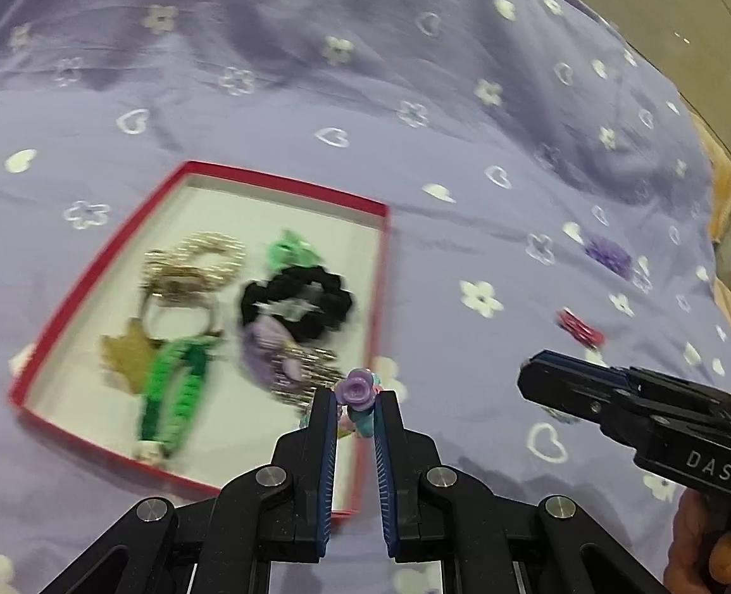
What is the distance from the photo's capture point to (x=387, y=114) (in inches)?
19.34

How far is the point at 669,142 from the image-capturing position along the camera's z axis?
0.579 m

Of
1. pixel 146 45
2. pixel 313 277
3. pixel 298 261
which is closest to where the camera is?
pixel 313 277

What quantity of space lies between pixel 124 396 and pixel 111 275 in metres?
0.103

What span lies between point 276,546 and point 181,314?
0.228m

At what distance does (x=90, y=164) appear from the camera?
31.1 cm

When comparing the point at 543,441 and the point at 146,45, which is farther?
the point at 146,45

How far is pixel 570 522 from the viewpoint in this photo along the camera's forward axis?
61 millimetres

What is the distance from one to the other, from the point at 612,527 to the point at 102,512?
0.333 m

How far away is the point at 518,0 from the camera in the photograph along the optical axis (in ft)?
1.517

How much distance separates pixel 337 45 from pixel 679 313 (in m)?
0.743

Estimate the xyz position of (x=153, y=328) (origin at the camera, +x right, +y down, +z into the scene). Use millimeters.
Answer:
(-147, 22, 243)

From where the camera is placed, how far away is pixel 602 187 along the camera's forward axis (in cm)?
59.7

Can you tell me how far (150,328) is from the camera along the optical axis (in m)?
0.242

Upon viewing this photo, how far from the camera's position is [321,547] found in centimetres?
6.6

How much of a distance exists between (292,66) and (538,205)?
39.2 cm

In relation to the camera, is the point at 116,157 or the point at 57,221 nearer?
the point at 57,221

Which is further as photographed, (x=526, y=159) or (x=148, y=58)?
(x=526, y=159)

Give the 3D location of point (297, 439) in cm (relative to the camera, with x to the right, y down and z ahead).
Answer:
(-1.7, 3.7, 9.5)

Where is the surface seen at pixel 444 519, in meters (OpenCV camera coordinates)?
(0.017, 0.046, 0.070)

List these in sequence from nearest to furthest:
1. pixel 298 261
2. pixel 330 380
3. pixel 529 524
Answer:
pixel 529 524, pixel 330 380, pixel 298 261

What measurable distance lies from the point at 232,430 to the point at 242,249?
0.152m

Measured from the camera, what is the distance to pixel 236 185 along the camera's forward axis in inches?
14.33
